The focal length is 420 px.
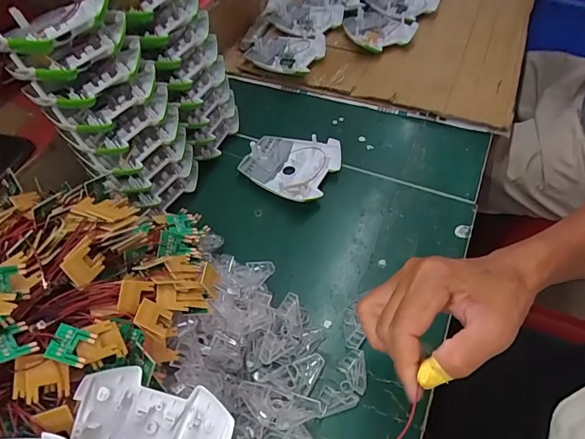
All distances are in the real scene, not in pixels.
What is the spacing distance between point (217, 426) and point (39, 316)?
0.15 metres

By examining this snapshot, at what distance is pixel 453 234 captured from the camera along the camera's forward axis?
0.45m

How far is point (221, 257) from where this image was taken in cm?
42.3

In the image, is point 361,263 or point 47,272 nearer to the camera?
point 47,272

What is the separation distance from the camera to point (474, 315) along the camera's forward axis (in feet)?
0.85

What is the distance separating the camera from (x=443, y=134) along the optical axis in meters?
0.55

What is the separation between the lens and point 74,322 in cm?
29.4

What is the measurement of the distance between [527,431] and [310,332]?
32.3cm

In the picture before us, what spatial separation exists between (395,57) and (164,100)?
393 millimetres

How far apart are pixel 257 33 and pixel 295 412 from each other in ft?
1.83

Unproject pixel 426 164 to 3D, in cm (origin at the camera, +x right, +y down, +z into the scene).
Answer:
(16.6, -6.8, 51.4)

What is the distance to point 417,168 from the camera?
0.51 m

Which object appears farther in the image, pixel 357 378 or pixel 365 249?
pixel 365 249

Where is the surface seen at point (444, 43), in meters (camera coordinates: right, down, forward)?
(0.257, -0.298, 0.704)

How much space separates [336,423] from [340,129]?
36.3 centimetres

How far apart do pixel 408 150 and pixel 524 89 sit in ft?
1.48

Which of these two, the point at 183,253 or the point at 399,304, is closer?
the point at 399,304

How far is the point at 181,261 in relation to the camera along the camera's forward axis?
357 mm

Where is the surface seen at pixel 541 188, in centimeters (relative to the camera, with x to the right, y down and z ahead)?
(42.6, -5.3, 71.1)

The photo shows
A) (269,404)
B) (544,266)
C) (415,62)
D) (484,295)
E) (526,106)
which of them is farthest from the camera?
(526,106)

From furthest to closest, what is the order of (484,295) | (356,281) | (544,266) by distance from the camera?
1. (356,281)
2. (544,266)
3. (484,295)

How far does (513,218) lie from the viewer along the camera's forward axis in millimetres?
797

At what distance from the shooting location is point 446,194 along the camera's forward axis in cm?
48.4
